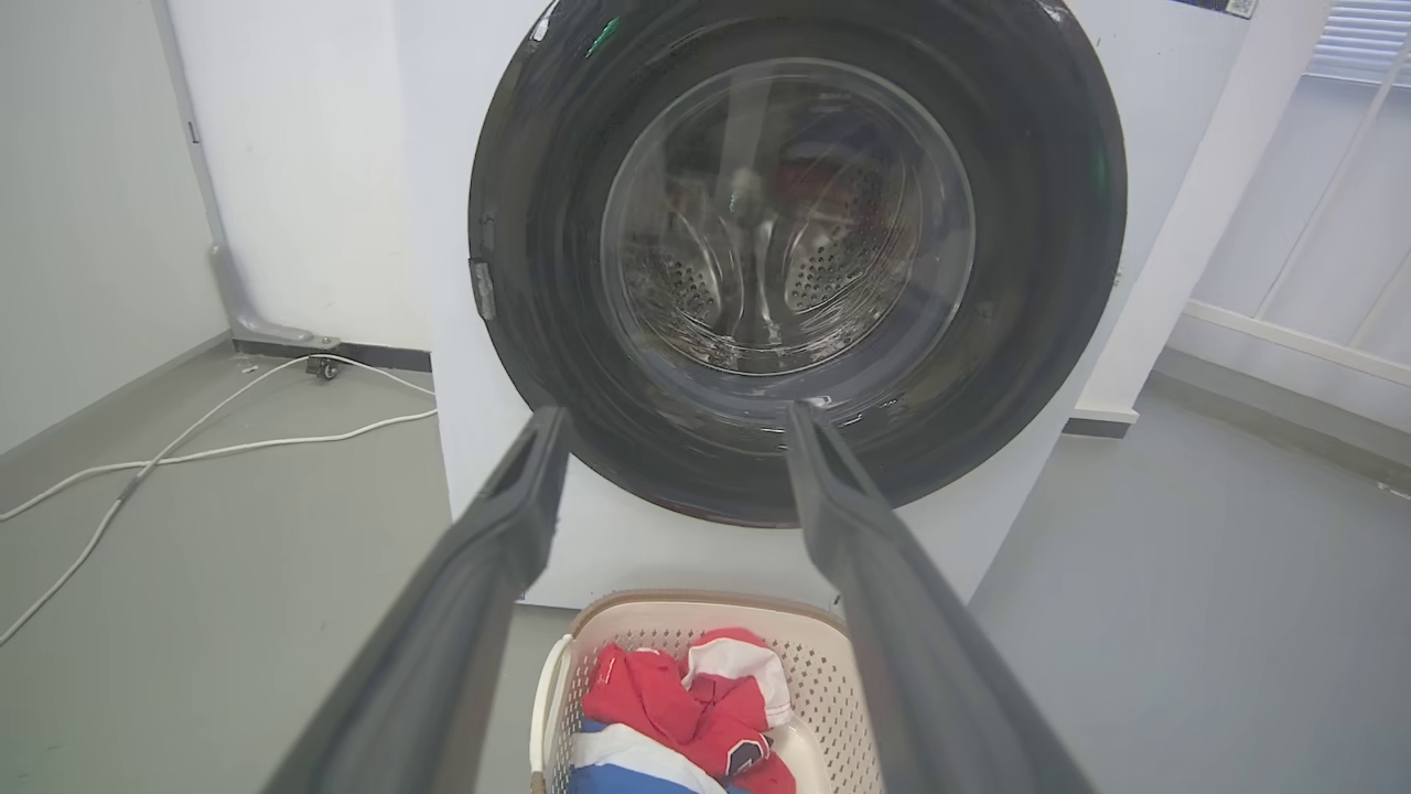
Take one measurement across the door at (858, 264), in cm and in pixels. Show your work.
Actual size ≈ 48.8 cm
Edge pixels: (469, 264), (1115, 264)
Size in the image = 1115 - 469 = 646 px
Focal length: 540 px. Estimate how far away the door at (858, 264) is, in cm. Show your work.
Distance = focal length * actual size / size in the image = 540 * 48.8 / 646 = 40.8 cm
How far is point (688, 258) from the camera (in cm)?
48.8
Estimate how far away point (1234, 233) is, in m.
1.35
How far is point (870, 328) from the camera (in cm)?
51.5
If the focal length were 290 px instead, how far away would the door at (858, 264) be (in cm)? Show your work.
Distance = focal length * actual size / size in the image = 290 * 48.8 / 646 = 21.9 cm
